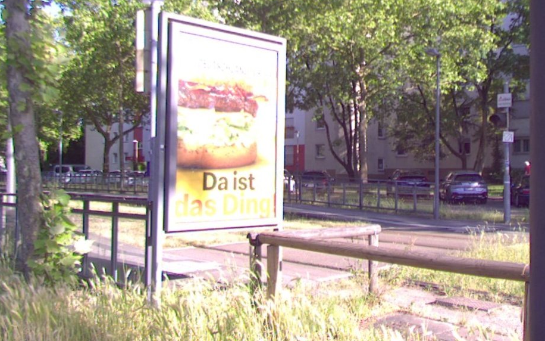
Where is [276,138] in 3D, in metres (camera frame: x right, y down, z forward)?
(0.05, -0.32, 6.27)

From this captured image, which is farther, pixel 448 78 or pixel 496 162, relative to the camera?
pixel 496 162

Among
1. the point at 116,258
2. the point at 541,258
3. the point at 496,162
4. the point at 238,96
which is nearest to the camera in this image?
the point at 238,96

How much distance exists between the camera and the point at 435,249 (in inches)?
405

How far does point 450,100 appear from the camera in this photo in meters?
38.3

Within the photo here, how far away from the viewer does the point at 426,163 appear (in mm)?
49704

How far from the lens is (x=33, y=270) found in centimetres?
801

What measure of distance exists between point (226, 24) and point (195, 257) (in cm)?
476

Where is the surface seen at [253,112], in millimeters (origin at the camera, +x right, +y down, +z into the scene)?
(-176, -560, 6038)

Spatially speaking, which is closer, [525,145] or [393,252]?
[393,252]

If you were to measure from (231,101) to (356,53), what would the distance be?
89.6 feet

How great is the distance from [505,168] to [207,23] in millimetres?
43139

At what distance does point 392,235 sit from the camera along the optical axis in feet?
42.5

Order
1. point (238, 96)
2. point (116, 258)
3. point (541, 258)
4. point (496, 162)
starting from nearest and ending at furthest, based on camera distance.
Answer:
point (238, 96) → point (541, 258) → point (116, 258) → point (496, 162)

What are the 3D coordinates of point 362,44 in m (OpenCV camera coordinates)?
(4.25, -5.82, 27.80)

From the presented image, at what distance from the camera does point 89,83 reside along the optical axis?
127 feet

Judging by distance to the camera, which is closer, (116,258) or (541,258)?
(541,258)

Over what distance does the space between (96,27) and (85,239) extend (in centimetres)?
2539

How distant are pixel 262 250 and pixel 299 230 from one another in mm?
5103

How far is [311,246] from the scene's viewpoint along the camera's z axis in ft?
36.1

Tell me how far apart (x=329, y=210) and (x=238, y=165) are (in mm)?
12984

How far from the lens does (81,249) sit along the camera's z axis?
6.68 metres

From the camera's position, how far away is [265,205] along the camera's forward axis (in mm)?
6192
